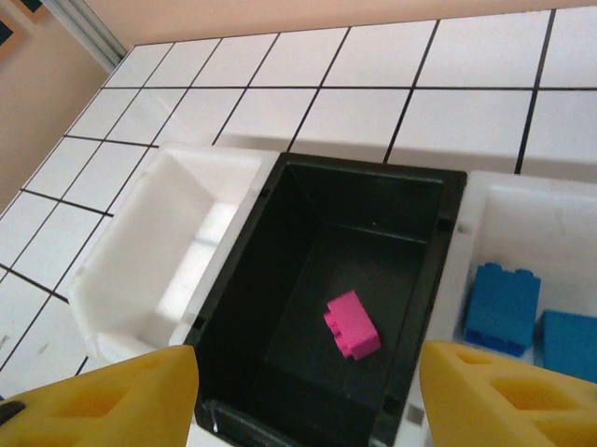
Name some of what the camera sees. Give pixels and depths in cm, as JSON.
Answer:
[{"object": "black bin", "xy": [373, 214], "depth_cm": 25.9}, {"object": "white bin", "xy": [522, 200], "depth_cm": 18.2}]

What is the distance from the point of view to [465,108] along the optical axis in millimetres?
311

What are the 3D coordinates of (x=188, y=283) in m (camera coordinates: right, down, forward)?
(-0.097, 0.050, 0.325)

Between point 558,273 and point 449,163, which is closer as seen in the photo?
point 558,273

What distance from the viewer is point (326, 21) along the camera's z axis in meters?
0.44

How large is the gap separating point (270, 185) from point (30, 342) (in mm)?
314

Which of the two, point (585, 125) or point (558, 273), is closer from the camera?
point (558, 273)

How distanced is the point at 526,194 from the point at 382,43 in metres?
0.28

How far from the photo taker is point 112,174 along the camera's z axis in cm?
45.8

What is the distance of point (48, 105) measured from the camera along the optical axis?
59.6 centimetres

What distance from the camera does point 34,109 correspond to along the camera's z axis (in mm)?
580

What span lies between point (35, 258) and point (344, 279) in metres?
0.38

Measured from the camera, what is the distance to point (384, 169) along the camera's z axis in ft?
0.70

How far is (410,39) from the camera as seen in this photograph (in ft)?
1.24

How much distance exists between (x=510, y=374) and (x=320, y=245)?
22.3cm

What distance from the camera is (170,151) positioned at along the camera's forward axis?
30.3 cm

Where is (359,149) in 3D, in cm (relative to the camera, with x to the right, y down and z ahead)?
(5.5, -7.0, 33.2)

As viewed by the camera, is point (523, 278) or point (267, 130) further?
point (267, 130)
